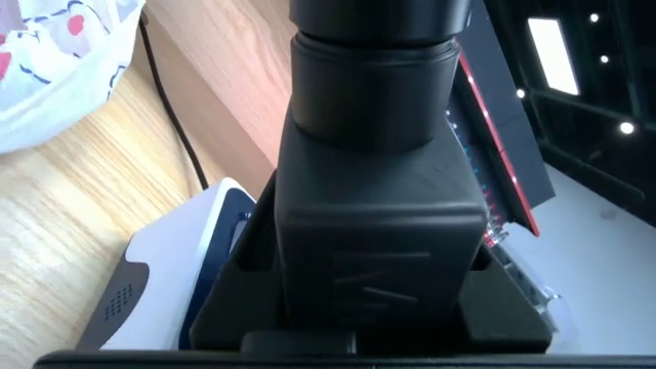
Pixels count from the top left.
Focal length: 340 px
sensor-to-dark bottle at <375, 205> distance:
5.6 cm
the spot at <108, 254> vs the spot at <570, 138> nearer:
The spot at <108, 254>
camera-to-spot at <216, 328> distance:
6.8 cm
